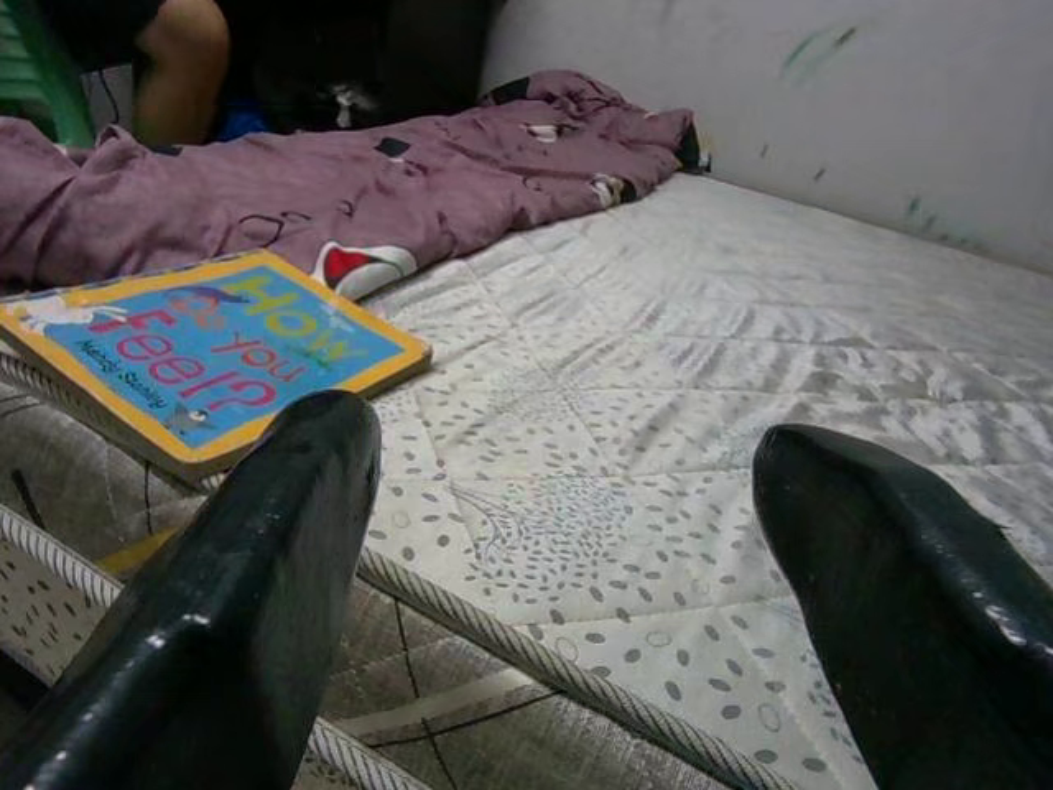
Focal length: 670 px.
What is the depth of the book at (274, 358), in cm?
37.9
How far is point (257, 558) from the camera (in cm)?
6.1
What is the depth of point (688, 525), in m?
0.35
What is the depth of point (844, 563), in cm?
7.7
